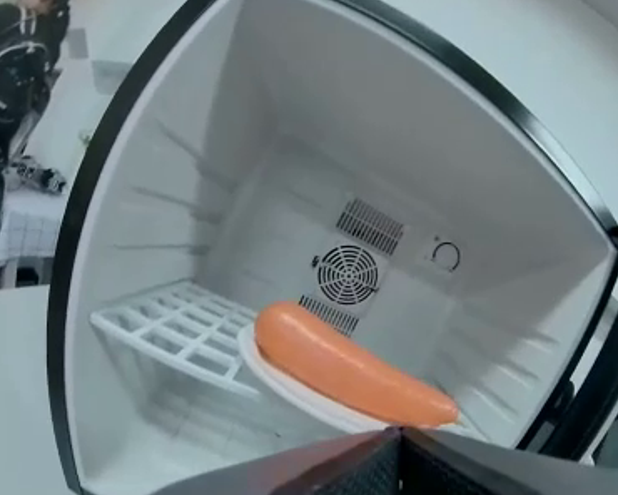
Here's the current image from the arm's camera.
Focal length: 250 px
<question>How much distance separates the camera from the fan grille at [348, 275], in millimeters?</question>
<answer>Approximately 339 mm.</answer>
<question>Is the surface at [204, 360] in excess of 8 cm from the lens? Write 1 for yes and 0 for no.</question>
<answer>1</answer>
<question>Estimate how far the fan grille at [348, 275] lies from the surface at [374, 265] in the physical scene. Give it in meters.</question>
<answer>Roughly 0.040 m in a straight line.</answer>
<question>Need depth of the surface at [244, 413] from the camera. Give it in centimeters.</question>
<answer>32.9 cm or so.</answer>
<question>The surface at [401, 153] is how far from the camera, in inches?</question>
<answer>It's 9.5 in away.</answer>
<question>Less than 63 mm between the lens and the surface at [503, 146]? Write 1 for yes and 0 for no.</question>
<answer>0</answer>
